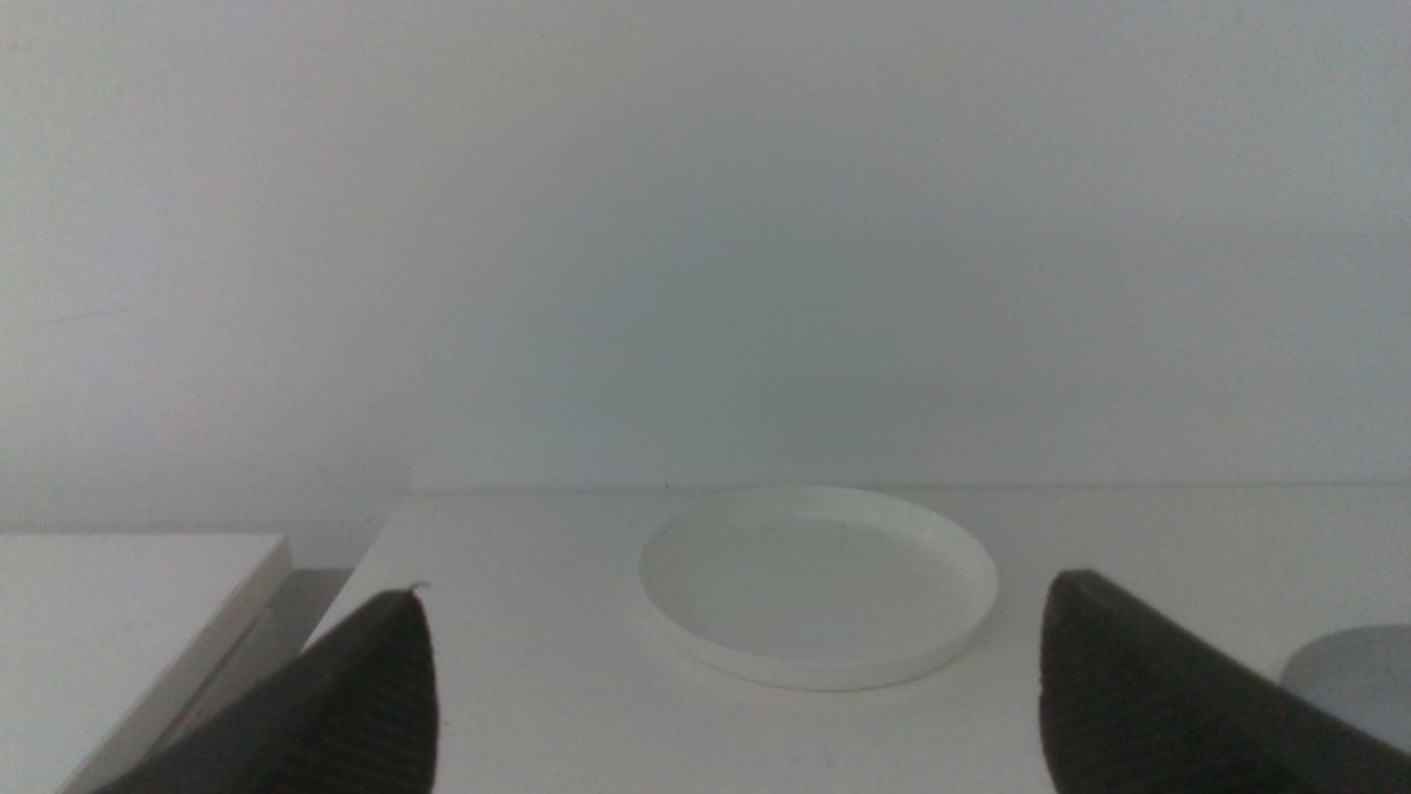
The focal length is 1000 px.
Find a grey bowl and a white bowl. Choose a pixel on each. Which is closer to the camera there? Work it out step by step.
Grey bowl: pixel (1368, 669), depth ≈ 45.8 cm
White bowl: pixel (819, 585), depth ≈ 53.6 cm
Depths: 45.8 < 53.6
Closer: grey bowl
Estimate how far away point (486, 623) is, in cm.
51.1
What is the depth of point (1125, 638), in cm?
9.8
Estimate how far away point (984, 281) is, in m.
0.612
